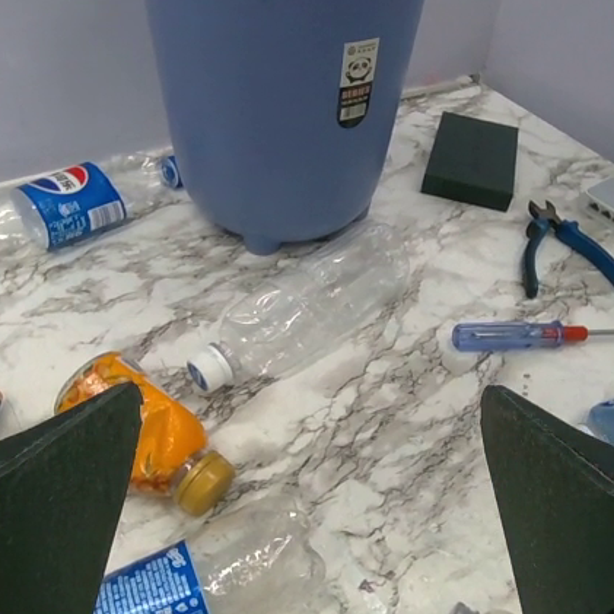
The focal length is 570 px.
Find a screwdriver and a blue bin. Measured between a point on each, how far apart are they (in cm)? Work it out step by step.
Screwdriver: at (474, 337), depth ≈ 48.8 cm
Blue bin: at (283, 63), depth ≈ 39.7 cm
Gap in the image plane ≈ 24.8 cm
Depth gap = 48.8 − 39.7 = 9.1 cm
Straight-line distance = √(gap in the image plane² + depth gap²) = √(24.8² + 9.1²) = 26.4 cm
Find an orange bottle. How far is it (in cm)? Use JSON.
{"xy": [174, 464], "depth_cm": 35.1}
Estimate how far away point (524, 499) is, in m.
0.116
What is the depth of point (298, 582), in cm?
34.8
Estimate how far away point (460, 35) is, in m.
0.833
